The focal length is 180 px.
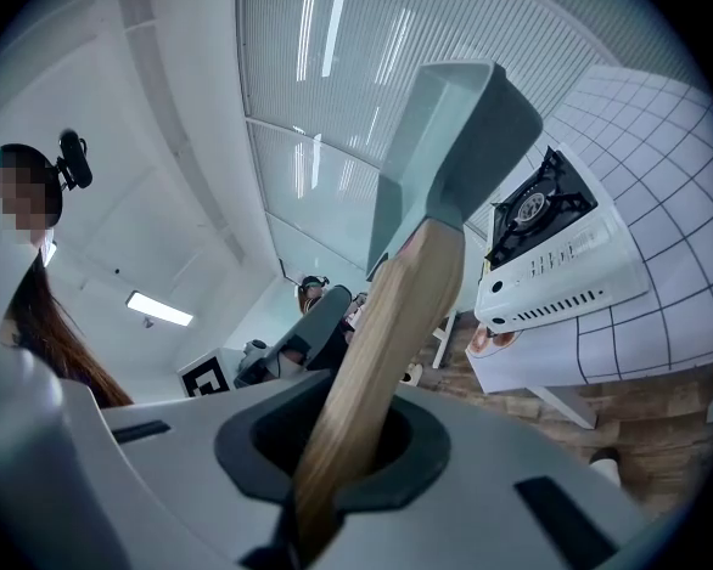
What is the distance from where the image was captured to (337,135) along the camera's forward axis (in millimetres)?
891

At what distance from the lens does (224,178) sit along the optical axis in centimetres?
172.1

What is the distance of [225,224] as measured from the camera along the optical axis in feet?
9.061

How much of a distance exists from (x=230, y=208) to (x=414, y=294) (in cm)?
316.3

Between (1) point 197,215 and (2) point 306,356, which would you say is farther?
(1) point 197,215

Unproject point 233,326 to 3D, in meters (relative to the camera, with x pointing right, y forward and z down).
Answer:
(-2.602, 3.364, 0.883)

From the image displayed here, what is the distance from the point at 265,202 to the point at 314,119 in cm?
123.0

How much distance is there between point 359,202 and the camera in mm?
1261

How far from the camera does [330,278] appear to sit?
8.676 feet

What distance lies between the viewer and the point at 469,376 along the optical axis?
3.684 feet

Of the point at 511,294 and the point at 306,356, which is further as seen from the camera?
the point at 511,294

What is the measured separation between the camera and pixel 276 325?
11.686ft

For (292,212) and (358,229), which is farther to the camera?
(292,212)

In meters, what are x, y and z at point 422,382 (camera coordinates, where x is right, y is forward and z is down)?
(0.618, 1.541, 0.891)

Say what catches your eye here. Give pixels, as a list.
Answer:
- stove [550,252]

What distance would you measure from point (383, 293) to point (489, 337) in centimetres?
37.7

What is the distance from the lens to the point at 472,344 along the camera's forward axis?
355mm

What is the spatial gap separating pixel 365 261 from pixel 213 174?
2.225 metres
